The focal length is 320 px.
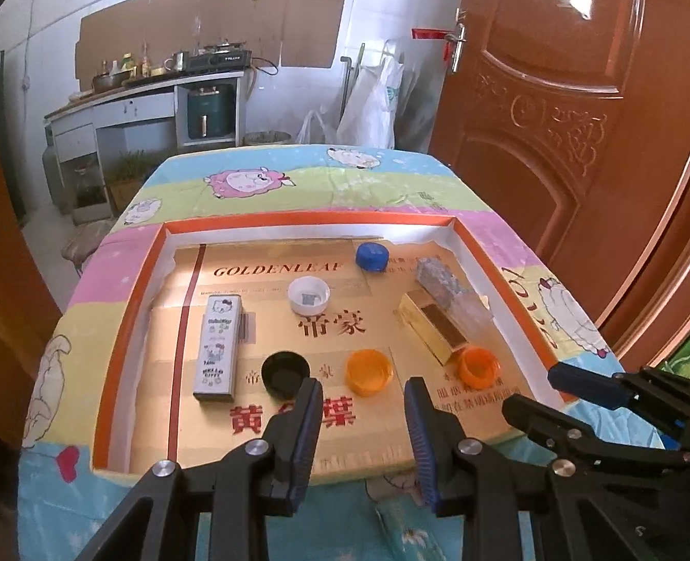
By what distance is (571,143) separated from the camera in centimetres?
48.1

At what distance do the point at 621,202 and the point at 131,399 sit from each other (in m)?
0.71

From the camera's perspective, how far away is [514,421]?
13.6cm

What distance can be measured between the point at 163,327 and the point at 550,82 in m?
0.81

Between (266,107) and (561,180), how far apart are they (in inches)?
68.69

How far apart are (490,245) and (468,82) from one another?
2.387 ft

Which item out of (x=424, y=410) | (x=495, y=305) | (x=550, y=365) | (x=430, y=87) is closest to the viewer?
(x=424, y=410)

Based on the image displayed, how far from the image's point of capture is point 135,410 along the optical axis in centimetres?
15.7

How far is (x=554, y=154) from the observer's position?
0.53m

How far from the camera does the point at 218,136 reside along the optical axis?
147.0 cm

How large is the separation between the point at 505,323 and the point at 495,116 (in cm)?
71.5

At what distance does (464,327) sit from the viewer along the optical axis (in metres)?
0.23

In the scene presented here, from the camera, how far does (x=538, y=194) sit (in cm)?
60.4

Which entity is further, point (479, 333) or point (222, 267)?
point (222, 267)

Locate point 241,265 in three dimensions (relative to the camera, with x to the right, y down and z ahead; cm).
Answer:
(-9.2, -1.4, 26.9)

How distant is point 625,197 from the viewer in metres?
0.38

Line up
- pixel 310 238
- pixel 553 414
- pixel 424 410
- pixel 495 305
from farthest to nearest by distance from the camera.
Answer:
pixel 310 238 > pixel 495 305 > pixel 553 414 > pixel 424 410

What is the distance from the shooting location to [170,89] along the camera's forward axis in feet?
3.82

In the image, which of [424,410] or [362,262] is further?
[362,262]

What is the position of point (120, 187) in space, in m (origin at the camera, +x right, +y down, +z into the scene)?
(-1.273, -0.551, 1.401)

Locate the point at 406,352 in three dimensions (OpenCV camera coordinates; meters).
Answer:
(0.043, 0.050, 0.216)

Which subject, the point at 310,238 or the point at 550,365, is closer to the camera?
the point at 550,365

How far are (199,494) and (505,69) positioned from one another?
94.1 centimetres
